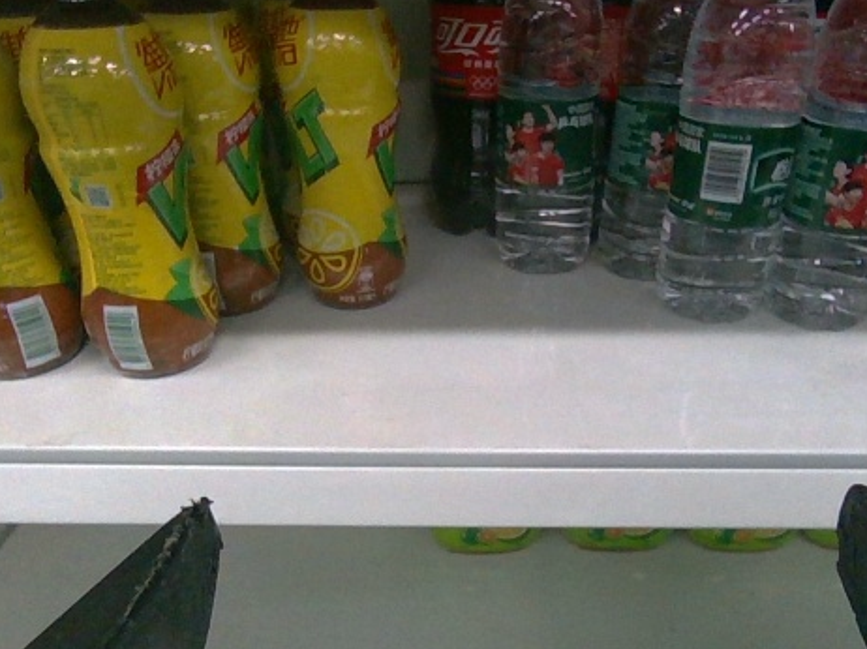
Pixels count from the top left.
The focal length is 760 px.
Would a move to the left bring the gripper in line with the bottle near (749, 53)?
No
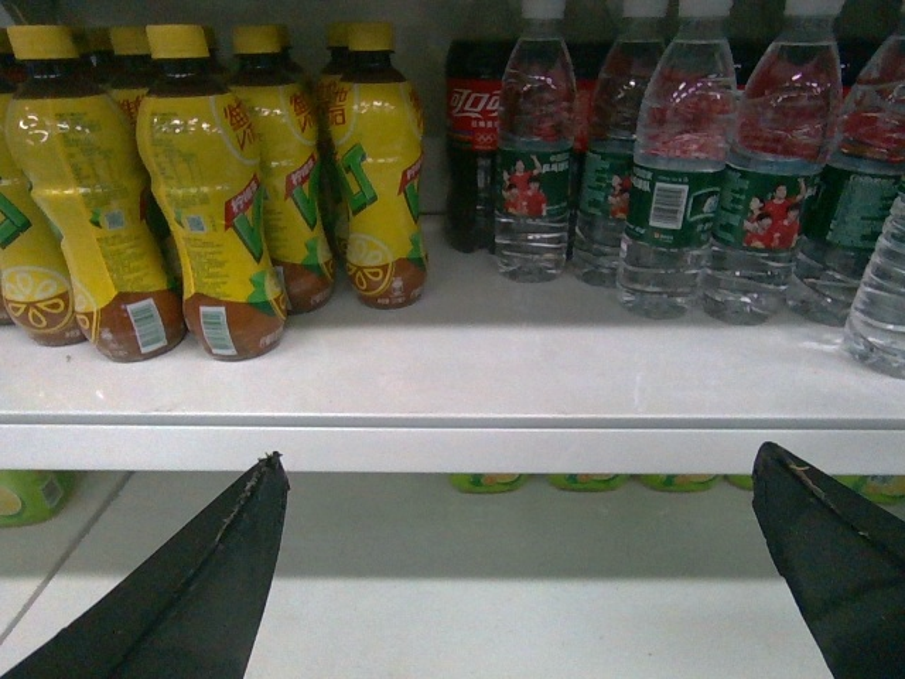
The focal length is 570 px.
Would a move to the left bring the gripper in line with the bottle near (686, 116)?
No
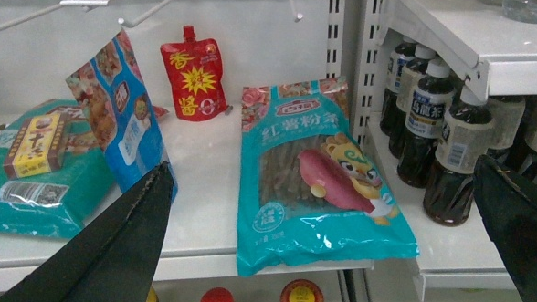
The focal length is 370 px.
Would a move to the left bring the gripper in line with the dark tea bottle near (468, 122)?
No
